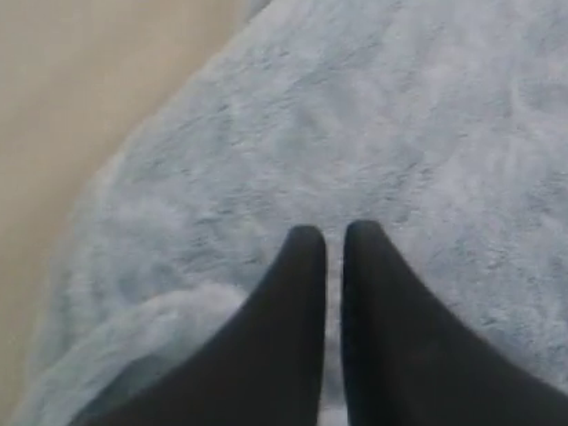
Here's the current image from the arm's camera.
What about the towel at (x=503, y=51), within 6 cm of the jaw tips? Answer yes or no.
Answer:
no
